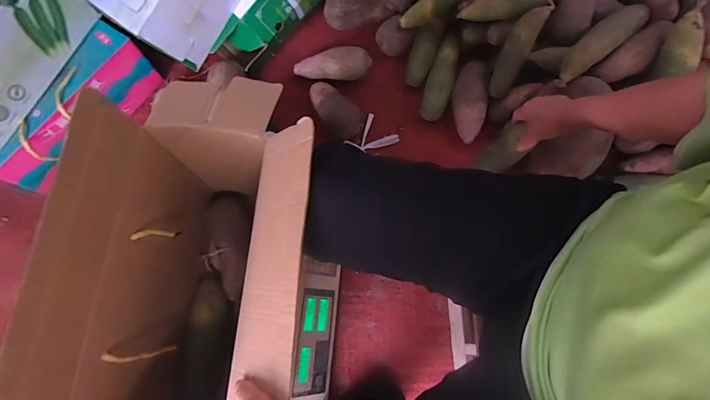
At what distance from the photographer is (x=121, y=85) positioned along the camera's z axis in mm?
710

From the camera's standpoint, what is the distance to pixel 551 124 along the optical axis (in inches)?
21.08

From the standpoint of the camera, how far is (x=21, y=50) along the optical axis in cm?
59.4

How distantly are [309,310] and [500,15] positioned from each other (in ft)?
2.229

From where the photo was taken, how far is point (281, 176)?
1.123 ft

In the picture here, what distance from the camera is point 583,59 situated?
2.157ft

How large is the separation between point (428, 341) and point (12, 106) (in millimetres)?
851

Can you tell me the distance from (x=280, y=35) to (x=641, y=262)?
790 millimetres

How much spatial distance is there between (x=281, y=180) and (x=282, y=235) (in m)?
0.055

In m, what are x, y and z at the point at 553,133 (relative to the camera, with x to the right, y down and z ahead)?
(0.304, -0.102, 0.550)

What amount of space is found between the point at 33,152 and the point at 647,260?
0.876 m

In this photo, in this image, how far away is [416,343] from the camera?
0.694 m

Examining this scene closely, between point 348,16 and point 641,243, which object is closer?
point 641,243

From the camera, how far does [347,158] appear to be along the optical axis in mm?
339

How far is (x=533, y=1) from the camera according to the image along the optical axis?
2.282 ft

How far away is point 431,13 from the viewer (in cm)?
76.2

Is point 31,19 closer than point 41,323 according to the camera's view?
No

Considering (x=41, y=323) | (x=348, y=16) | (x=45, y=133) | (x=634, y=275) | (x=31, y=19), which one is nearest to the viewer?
(x=634, y=275)

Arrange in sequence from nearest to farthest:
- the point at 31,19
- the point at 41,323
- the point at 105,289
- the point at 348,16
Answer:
the point at 41,323 < the point at 105,289 < the point at 31,19 < the point at 348,16

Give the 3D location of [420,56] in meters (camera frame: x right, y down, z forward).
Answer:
(0.141, -0.311, 0.779)

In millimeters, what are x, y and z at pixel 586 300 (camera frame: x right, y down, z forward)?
(173, 75, 268)

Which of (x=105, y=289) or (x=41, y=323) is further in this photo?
(x=105, y=289)

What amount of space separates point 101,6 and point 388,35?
54.6cm
